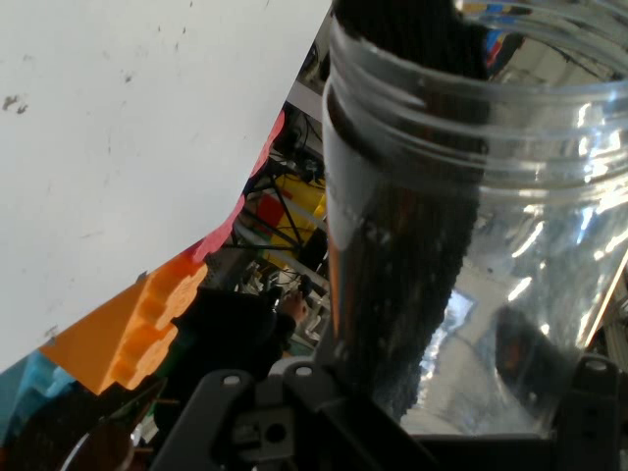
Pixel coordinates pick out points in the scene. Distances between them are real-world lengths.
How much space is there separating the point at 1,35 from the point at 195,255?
0.565m

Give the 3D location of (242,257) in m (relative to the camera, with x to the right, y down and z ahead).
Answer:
(-0.316, 0.100, 2.609)

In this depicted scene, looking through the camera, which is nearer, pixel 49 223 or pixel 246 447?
pixel 246 447

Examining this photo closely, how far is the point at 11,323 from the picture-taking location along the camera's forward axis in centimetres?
40.5

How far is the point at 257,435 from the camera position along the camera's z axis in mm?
121

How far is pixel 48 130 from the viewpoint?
12.63 inches

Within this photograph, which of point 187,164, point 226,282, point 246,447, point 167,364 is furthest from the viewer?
point 226,282

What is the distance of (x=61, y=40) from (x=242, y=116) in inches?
11.67

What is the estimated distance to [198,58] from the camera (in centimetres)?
43.1

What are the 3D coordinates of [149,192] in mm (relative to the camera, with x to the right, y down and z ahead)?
(-134, -34, 485)

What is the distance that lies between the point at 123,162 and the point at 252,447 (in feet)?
1.089

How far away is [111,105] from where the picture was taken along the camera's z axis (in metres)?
0.363

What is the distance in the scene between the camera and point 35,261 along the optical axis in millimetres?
387

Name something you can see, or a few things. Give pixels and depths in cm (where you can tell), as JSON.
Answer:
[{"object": "linkage", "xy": [293, 413], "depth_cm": 12.3}, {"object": "jar", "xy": [510, 196]}, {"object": "black mass", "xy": [403, 285]}]

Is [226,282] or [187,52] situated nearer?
[187,52]

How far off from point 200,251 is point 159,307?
0.167 m

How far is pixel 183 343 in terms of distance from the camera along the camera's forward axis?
1.889 metres

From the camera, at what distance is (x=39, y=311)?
43.2 centimetres
